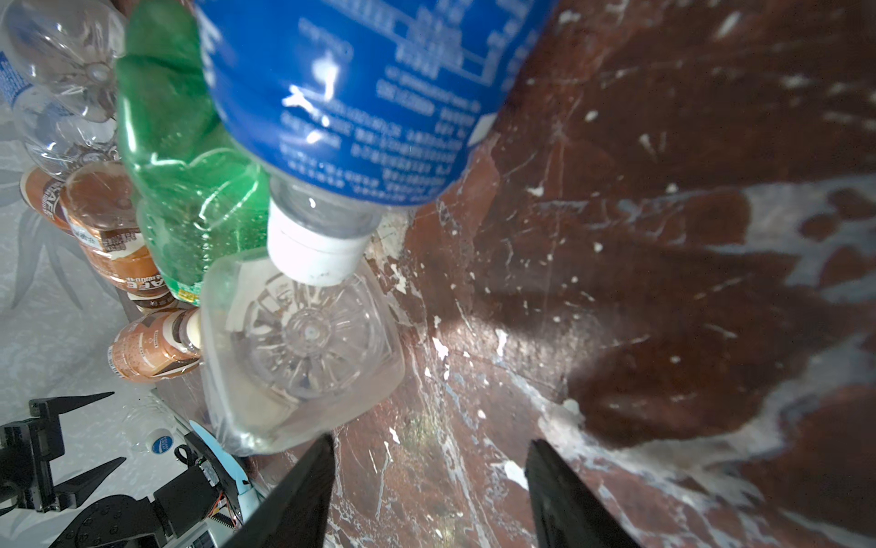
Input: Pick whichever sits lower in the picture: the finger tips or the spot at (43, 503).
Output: the spot at (43, 503)
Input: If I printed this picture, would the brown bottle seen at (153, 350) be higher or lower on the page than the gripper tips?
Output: higher
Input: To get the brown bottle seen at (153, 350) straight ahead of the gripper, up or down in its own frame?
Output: down
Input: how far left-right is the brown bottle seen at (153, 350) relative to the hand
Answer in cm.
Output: 21.1 left
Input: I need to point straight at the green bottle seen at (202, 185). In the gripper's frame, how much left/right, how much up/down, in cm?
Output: 6.5 left, 6.9 up
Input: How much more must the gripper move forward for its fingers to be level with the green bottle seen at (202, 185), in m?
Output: 0.033
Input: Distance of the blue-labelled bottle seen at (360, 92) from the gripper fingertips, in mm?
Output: 91
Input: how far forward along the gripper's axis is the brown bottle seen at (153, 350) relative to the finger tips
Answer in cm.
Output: 13.2
